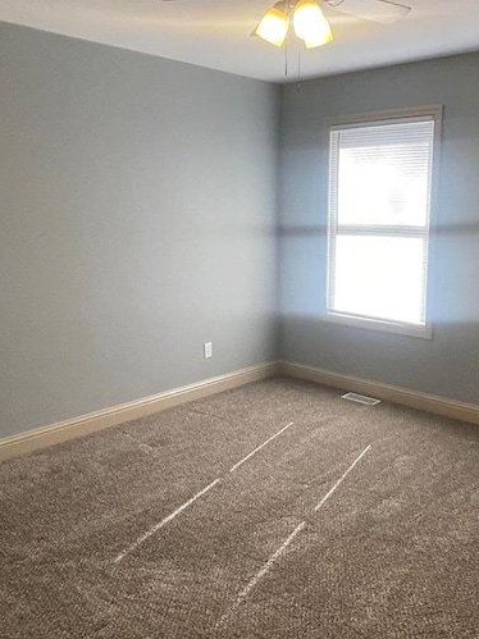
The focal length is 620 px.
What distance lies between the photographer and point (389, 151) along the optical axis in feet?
14.1

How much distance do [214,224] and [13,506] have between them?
7.81 ft

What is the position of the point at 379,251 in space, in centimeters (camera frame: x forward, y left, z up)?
(449, -104, 50)

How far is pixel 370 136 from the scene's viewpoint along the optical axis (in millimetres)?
4395

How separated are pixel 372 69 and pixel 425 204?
105 cm

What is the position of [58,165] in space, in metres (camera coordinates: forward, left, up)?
(3.61, 1.05, 0.89)

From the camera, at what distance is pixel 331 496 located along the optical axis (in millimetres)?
3098

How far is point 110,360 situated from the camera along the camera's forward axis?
4.05 metres

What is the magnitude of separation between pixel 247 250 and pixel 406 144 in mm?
1442

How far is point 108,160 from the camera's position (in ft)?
12.6

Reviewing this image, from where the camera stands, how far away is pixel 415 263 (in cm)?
428

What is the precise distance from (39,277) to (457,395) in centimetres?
280

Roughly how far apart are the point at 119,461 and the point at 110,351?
2.61ft

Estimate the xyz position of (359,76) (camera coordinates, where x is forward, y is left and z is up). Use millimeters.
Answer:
(4387, -874, 1773)

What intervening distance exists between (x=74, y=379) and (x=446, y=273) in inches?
98.9

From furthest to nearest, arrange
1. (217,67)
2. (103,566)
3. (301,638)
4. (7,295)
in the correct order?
1. (217,67)
2. (7,295)
3. (103,566)
4. (301,638)

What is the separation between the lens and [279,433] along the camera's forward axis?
3.93 m

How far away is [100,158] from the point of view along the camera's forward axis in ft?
12.5

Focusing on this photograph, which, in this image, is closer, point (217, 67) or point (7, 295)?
point (7, 295)

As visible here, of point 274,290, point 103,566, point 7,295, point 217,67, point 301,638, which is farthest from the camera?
point 274,290

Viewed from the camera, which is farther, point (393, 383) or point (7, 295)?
point (393, 383)

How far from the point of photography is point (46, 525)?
286cm

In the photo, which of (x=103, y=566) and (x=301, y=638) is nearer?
(x=301, y=638)
